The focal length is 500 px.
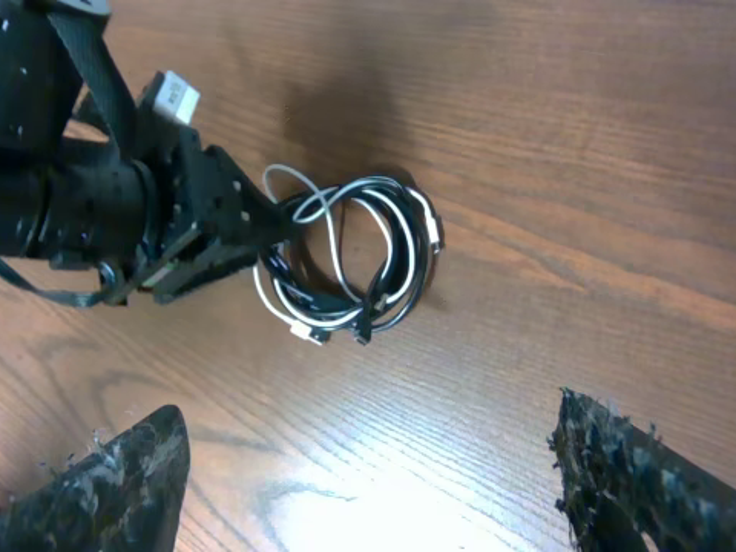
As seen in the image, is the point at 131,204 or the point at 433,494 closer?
the point at 131,204

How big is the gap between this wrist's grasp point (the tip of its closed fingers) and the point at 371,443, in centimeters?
26.7

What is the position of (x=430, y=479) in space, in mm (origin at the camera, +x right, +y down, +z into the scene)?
(41, 134, 329)

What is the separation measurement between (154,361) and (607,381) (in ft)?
1.195

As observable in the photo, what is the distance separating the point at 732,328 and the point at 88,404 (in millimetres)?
512

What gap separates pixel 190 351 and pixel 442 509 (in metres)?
0.242

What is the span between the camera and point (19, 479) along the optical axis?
48.6cm

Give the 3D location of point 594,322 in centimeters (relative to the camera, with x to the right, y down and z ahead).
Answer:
(13.8, 2.9, 30.6)

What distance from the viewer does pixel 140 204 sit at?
244mm

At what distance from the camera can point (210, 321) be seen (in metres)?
0.424

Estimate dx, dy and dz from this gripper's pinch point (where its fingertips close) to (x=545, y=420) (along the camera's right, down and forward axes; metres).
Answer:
(0.111, 0.055, 0.212)

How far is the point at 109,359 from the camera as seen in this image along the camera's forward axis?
0.464m

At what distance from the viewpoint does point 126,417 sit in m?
0.444

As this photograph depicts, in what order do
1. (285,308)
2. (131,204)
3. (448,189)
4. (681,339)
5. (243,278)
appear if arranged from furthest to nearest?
(243,278) → (285,308) → (448,189) → (681,339) → (131,204)

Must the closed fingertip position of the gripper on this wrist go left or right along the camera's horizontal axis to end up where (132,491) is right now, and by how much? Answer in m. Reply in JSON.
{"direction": "left", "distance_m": 0.039}

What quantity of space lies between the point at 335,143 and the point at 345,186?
51mm

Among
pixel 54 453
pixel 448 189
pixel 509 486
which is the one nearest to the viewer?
pixel 509 486

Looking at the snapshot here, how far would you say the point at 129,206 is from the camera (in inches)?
9.41

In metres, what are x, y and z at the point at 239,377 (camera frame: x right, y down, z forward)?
(-0.104, 0.083, 0.402)

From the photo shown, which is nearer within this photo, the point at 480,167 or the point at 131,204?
the point at 131,204

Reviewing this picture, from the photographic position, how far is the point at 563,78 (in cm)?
33.9

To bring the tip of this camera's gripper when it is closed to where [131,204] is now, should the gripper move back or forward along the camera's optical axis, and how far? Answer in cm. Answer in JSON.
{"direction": "forward", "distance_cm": 14.5}

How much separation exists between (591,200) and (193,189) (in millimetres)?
240

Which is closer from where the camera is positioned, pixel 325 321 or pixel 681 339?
pixel 681 339

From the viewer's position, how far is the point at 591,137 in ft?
1.068

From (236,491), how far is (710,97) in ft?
1.388

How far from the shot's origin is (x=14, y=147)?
0.611ft
